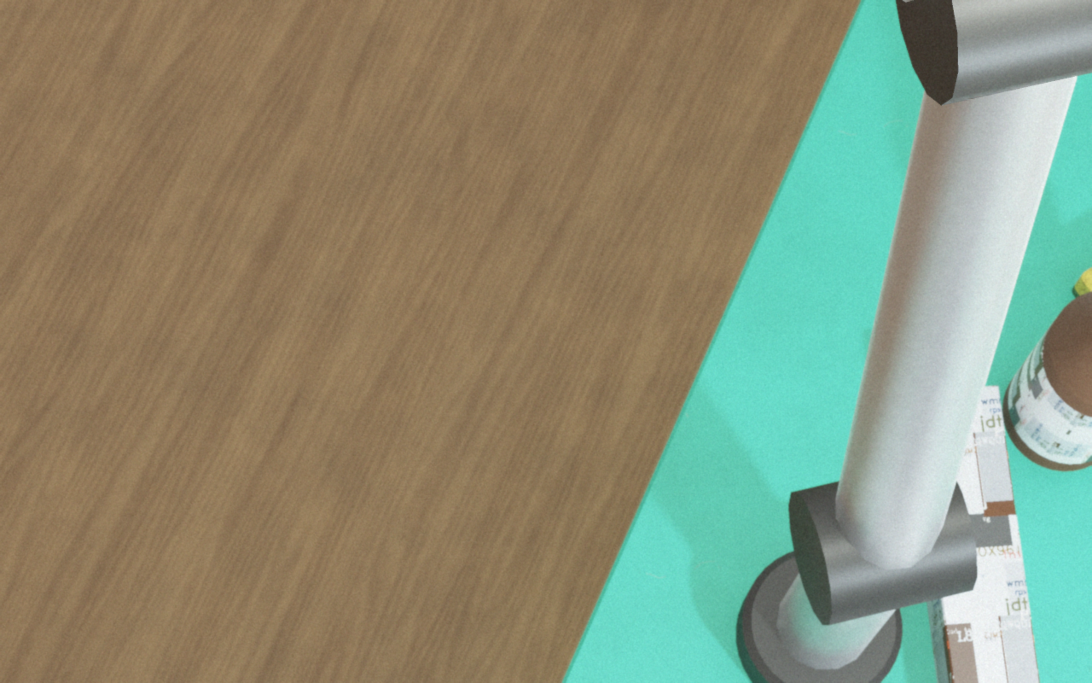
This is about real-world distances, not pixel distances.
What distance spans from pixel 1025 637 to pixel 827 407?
160 mm

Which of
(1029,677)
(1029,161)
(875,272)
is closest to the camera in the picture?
(1029,161)

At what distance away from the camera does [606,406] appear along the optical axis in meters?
2.327

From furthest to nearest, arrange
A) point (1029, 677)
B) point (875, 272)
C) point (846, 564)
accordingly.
point (875, 272) → point (1029, 677) → point (846, 564)

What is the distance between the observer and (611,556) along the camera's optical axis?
7.499 ft

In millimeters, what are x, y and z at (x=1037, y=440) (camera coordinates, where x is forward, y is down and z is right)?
(1403, 50, 250)

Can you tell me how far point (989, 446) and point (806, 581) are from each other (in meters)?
0.213

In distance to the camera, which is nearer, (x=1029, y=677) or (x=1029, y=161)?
(x=1029, y=161)

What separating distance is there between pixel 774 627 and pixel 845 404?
13.9 cm

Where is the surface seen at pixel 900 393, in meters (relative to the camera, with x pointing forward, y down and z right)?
(1.051, 0.020, 0.135)

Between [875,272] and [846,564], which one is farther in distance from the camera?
[875,272]

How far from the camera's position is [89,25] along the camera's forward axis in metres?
2.409

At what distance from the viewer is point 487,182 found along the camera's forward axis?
2.384 meters

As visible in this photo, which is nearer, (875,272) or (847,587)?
(847,587)

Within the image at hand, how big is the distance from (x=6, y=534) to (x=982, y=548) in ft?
3.624

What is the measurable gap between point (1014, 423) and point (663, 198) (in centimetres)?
99.5

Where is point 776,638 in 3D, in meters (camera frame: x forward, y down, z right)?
(1.358, 0.146, 0.113)

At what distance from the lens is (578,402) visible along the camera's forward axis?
232.6 cm

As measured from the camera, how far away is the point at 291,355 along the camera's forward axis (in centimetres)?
232.4

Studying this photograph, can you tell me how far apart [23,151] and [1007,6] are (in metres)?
1.646

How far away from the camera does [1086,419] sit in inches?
53.07

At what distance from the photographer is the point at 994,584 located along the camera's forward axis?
1.372m

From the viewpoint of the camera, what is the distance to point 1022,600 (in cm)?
137.0
